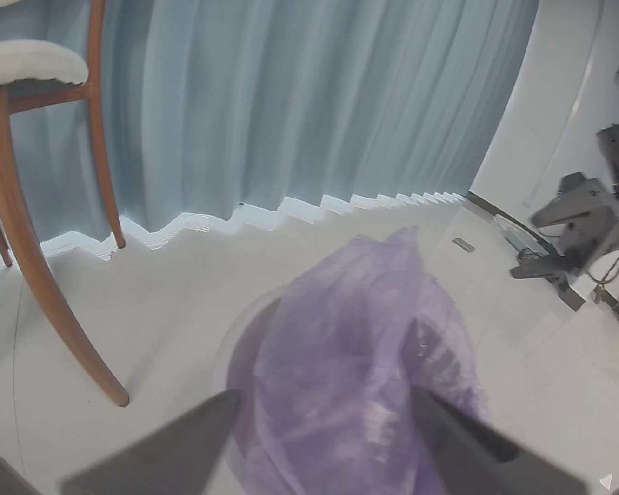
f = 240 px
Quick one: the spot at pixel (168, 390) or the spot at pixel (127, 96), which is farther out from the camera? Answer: The spot at pixel (127, 96).
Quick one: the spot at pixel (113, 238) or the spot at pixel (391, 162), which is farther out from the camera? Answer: The spot at pixel (391, 162).
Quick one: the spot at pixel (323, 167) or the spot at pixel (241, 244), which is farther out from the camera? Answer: The spot at pixel (323, 167).
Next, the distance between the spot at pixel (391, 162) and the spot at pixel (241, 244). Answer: 888mm.
